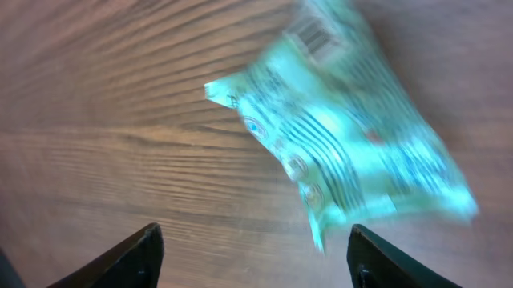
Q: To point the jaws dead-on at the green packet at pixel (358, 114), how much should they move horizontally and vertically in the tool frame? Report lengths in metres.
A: Adjust 0.050 metres right and 0.032 metres up.
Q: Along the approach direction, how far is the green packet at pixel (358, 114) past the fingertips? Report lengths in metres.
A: Roughly 0.047 metres ahead of the tips.
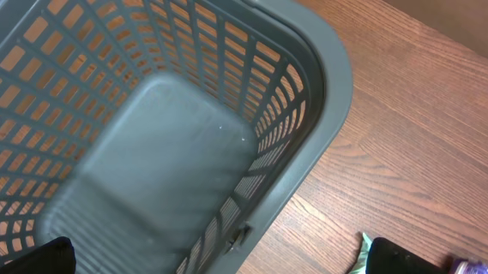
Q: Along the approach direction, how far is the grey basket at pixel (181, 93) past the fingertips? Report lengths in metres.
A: Roughly 0.401 metres ahead of the tips.
